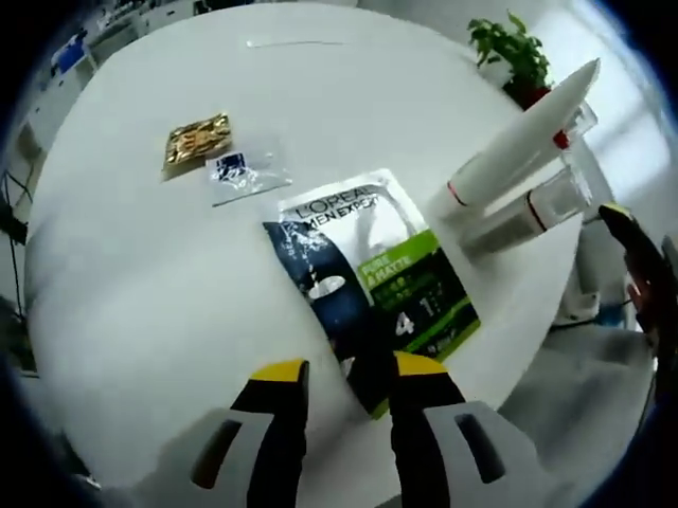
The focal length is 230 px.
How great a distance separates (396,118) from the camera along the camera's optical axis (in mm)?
224

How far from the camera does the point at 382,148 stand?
0.649 feet

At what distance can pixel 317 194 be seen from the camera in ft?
0.531

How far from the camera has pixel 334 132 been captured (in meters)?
0.190

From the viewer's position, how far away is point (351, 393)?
124 millimetres

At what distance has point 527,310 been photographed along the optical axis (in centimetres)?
18.8

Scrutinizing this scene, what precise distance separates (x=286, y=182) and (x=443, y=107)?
28.7 centimetres

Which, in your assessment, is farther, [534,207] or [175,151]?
[175,151]

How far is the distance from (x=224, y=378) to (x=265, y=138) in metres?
0.188

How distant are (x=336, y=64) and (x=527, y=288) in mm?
396

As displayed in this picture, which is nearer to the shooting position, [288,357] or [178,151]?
[288,357]

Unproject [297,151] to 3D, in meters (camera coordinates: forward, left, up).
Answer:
(0.172, 0.039, 0.084)

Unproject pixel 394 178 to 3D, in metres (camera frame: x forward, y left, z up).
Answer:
(0.184, -0.044, 0.064)

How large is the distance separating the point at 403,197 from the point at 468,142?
0.183 meters

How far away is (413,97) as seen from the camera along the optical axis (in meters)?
0.256

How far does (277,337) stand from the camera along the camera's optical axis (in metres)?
0.126

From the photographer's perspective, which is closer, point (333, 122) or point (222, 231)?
point (222, 231)
